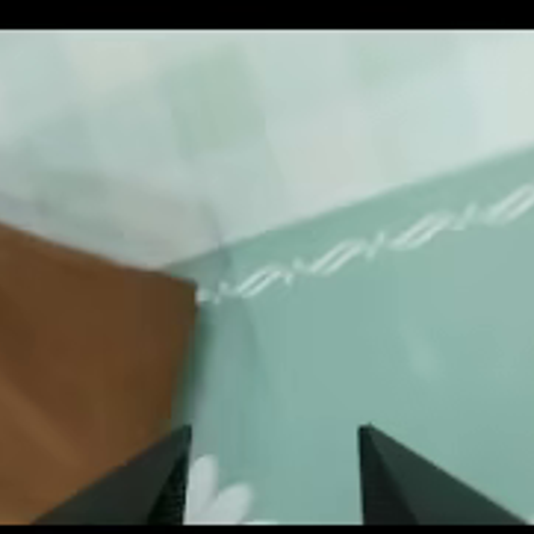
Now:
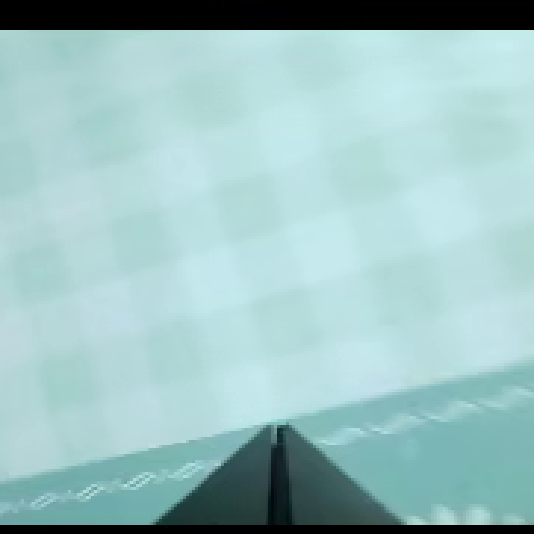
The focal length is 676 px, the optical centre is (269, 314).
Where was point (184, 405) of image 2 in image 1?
[441, 153]
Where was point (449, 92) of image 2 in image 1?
out of view
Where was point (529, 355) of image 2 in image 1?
out of view
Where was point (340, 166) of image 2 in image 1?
out of view
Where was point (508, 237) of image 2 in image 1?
out of view
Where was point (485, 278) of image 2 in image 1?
out of view
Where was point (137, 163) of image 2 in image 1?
out of view
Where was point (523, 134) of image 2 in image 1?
out of view
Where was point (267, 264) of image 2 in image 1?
out of view
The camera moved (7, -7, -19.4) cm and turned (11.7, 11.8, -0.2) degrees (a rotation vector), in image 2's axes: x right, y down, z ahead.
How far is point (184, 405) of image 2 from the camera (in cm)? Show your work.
In image 1: (441, 153)
Lens distortion: small
With the camera's turn undone = (441, 153) rotated by (-11.7, -11.8, 0.2) degrees = (296, 297)
Disparity in x = 296 − 184 = 112 px
Pixels from centre = 296 − 269 = 27 px
Depth = (focal length × move right − pixels from centre × move ahead) ÷ disparity = (676 × 7 − 27 × (-19.4)) ÷ 112 = (4732 − (-523.8)) ÷ 112 = 5255.8 ÷ 112 = 46.9 cm
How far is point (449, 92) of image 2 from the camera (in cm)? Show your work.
In image 1: out of view, so can't triangulate
Depth by eye ≈ 44.4 cm
